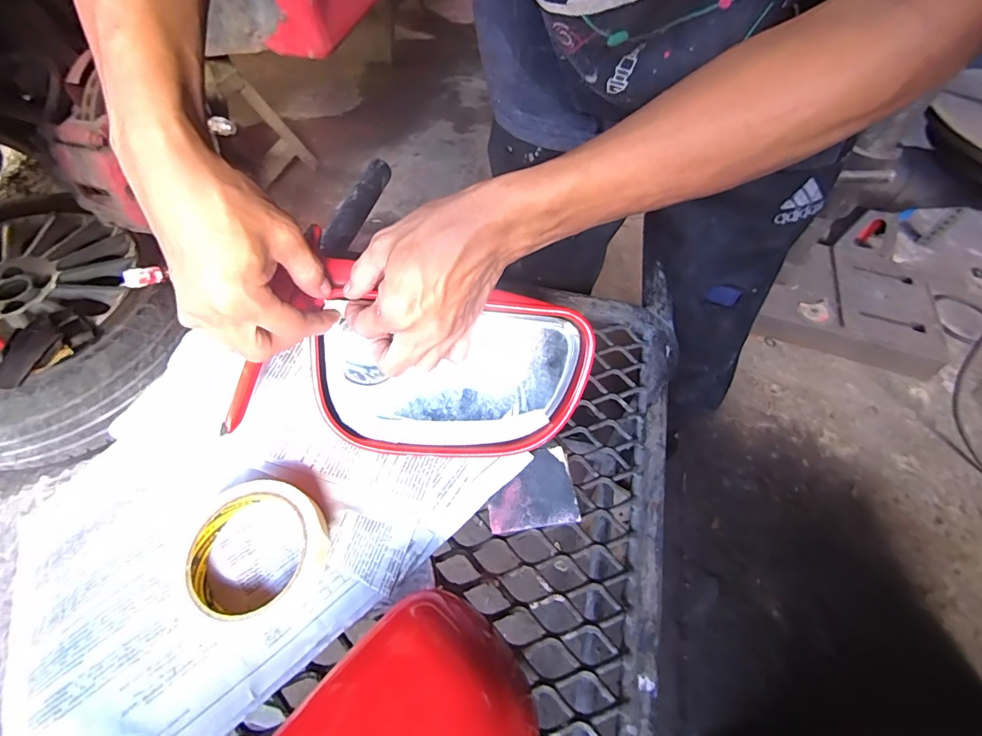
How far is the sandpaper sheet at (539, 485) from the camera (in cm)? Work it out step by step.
Opposite edges: (487, 504), (574, 489)
Physical size ≈ 6.9 cm
Apparent size = √((574 - 487)² + (504 - 489)²) = 88 px
Focal length ≈ 450 px
Depth = focal length × physical size / apparent size = 450 × 6.9 / 88 = 35.3 cm
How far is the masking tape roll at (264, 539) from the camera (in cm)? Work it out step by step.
Opposite edges: (188, 551), (329, 550)
Physical size ≈ 10.0 cm
Apparent size = √((329 - 188)² + (551 - 550)²) = 141 px
Depth = focal length × physical size / apparent size = 450 × 10.0 / 141 = 31.9 cm
